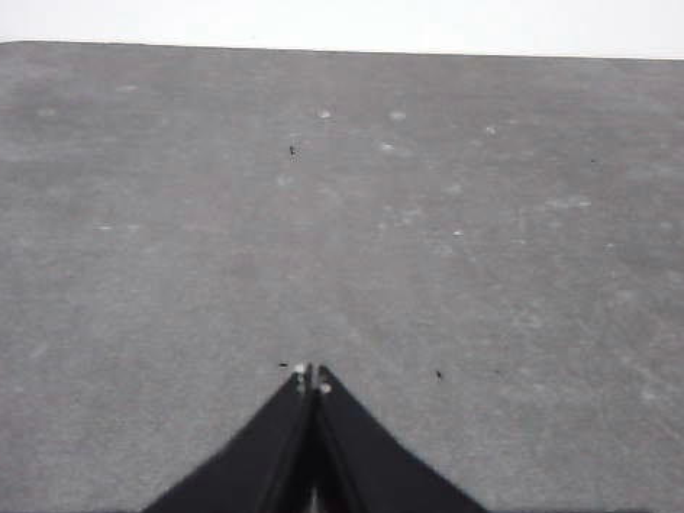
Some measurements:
How far from the camera would you say the surface at (657, 464) is (m)? No need to be exact. Number only. Answer: 0.28
What is the distance between the surface at (264, 92) and the surface at (44, 393), measured point to point (m)? No need to be exact. Number only. Answer: 0.41
Tell me how far into the scene the surface at (228, 357) sits, measured from the camera. In m, please. No need to be exact. Number only. Answer: 0.31
Kindly provide the distance between the surface at (539, 400) and the surface at (263, 136). In m, please. No need to be exact. Number only. Answer: 0.33
Can you see whether the surface at (263, 136) or the surface at (264, 92) is farther from the camera? Answer: surface at (264, 92)
